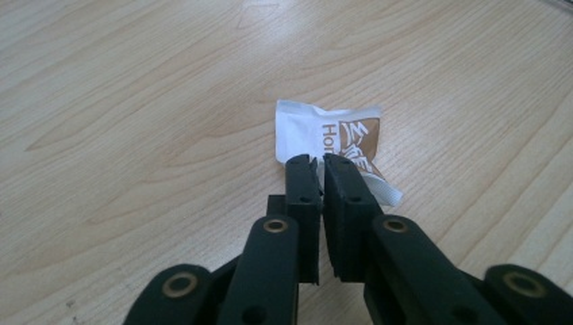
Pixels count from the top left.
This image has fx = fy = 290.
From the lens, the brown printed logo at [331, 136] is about 119 millimeters away.
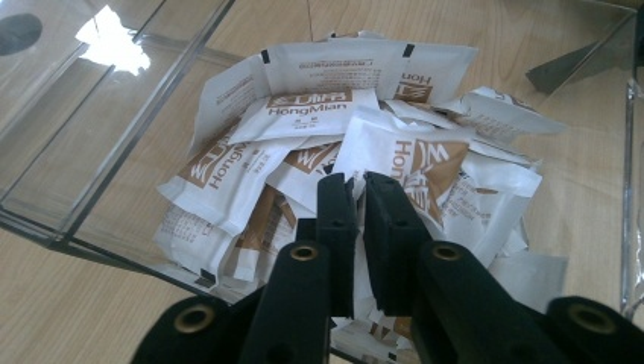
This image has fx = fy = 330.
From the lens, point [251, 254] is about 141 millimeters away.
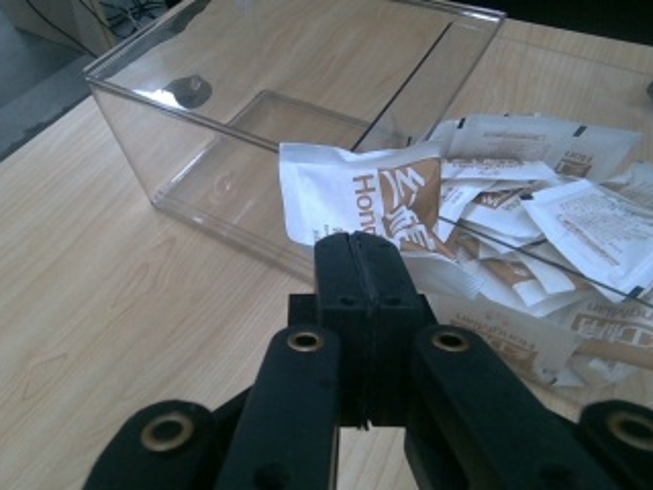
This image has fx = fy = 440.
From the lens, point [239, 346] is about 257 millimeters away.
